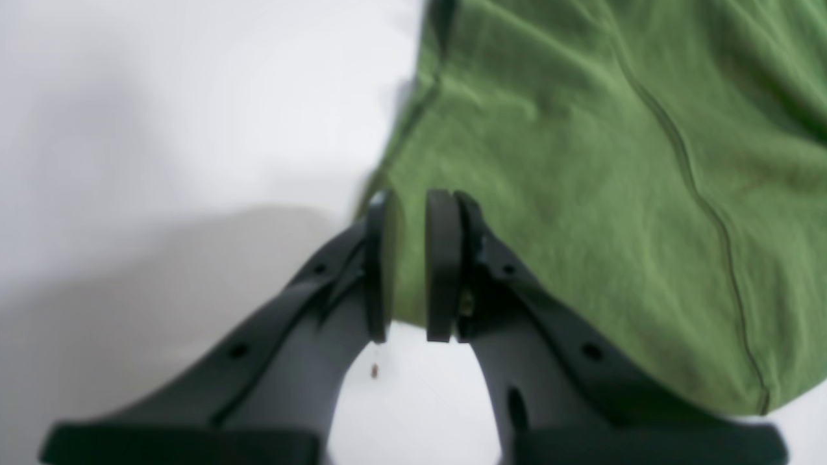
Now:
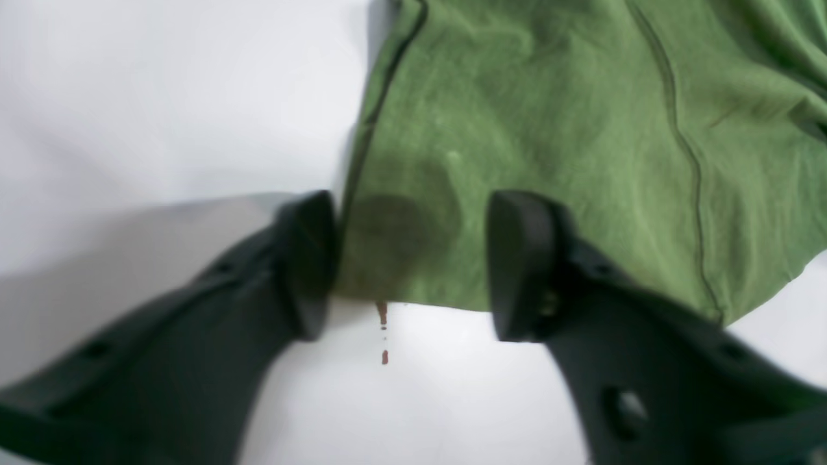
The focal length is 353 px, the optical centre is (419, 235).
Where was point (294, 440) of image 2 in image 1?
hidden
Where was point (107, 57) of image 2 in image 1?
[211, 111]
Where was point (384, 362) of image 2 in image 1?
[373, 375]
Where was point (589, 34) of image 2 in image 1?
[589, 105]
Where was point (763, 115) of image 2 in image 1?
[802, 185]
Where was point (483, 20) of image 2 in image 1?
[490, 93]
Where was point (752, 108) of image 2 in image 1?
[787, 178]
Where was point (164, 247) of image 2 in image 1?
[215, 244]
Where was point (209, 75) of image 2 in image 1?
[274, 126]
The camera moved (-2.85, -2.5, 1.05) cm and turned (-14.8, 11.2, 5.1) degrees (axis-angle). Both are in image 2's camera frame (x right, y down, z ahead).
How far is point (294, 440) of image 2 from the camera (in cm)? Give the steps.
Match in image 1: hidden, so can't triangulate
Estimated depth ≈ 12.1 cm
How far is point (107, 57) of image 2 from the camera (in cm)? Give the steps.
Match in image 1: (211, 111)
Lens distortion: small
With the camera's turn undone = (211, 111) rotated by (14.8, -11.2, -5.1) degrees = (42, -8)
Parallax in x = 42 - 107 = -65 px
Pixels from centre = 42 - 419 = -377 px
Depth = (focal length * move right - pixels from centre * move ahead) / parallax = (353 * (-2.85) - (-377) * 1.05) / (-65) = (-1006.05 - (-395.85)) / (-65) = -610.2 / (-65) = 9.4 cm
